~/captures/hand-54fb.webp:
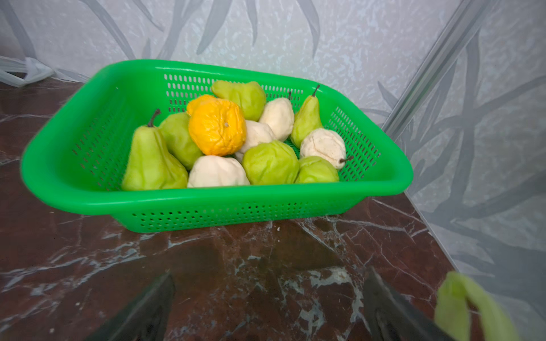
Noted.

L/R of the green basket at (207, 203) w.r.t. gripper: left
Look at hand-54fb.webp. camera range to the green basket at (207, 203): 15 cm
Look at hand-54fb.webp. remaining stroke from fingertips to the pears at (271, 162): 14 cm
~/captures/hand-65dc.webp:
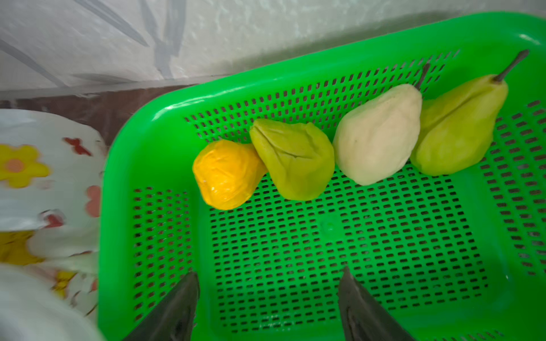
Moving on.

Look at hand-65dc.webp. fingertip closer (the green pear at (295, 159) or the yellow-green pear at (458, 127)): the green pear
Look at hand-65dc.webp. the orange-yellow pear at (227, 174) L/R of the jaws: left
